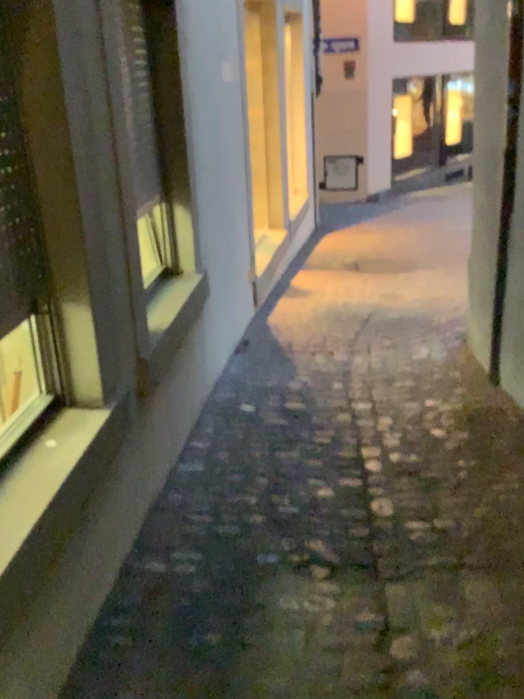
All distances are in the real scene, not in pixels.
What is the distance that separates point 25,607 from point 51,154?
1.05 metres

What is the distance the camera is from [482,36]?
3560 mm

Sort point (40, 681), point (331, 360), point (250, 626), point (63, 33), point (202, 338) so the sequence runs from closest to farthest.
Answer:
point (40, 681), point (63, 33), point (250, 626), point (202, 338), point (331, 360)

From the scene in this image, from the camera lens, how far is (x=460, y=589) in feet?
7.29

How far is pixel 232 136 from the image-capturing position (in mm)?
4411

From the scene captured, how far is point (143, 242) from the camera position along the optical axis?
2.72 meters

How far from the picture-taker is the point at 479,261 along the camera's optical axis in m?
3.85

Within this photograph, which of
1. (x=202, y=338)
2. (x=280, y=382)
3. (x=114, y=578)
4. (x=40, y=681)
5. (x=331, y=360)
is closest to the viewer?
(x=40, y=681)

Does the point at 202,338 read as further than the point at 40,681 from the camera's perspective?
Yes

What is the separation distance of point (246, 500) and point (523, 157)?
6.18 feet

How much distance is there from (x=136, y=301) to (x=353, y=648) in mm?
1236

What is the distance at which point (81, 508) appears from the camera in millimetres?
2015

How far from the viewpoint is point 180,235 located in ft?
10.9

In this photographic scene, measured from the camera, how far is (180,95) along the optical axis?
3.26 meters

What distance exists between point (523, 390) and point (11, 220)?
2.49m

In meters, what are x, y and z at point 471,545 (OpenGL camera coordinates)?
(0.66, -0.62, -2.44)

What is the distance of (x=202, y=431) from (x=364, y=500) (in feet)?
2.95

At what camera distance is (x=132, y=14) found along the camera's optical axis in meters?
2.50

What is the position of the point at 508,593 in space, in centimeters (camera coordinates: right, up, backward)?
(70, -69, -219)

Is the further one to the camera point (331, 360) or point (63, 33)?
point (331, 360)

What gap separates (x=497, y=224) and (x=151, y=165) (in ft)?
5.80

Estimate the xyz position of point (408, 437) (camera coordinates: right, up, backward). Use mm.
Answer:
(631, -380, -3304)
